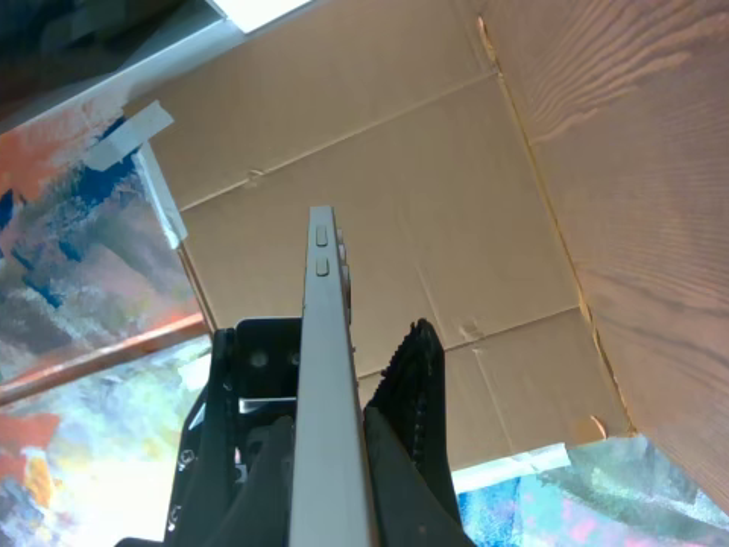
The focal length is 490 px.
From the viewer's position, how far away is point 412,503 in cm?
6.7

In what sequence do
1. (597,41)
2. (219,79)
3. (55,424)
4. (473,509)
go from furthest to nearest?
(55,424) → (473,509) → (219,79) → (597,41)

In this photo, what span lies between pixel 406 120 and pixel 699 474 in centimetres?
58.7

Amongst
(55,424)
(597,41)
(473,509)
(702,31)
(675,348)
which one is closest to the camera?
(702,31)

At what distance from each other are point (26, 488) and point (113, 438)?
0.851 ft

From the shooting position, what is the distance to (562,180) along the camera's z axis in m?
0.670

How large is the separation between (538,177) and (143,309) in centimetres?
71.6

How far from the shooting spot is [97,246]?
87.8cm

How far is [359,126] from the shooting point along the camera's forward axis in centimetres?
78.3

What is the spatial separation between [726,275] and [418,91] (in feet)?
1.671

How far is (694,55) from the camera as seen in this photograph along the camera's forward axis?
1.047 ft

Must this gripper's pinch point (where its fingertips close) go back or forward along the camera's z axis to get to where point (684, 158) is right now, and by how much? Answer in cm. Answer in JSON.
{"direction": "forward", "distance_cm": 28.0}

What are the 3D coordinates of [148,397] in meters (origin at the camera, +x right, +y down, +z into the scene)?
(-0.420, 0.240, 0.915)

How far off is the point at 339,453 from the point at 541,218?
2.496ft

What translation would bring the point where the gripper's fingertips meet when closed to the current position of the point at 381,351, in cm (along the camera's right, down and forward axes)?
(3.7, 9.7, 74.5)

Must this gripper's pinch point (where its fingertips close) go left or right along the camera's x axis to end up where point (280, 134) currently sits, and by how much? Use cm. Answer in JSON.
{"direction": "left", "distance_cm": 12.9}

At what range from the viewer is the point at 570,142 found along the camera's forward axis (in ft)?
1.936

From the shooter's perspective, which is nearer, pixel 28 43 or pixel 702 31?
pixel 702 31

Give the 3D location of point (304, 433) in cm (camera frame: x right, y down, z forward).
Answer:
(-1.0, 2.6, 8.0)

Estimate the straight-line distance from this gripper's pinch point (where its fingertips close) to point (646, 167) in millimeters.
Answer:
438

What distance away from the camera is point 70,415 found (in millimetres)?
943

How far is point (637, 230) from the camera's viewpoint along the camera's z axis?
1.645 feet

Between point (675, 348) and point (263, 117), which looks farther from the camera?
point (263, 117)

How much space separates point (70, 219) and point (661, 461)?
42.86 inches

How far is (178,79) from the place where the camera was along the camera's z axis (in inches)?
31.46

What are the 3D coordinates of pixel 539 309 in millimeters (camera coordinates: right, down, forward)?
(270, 56, 801)

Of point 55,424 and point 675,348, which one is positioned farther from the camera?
point 55,424
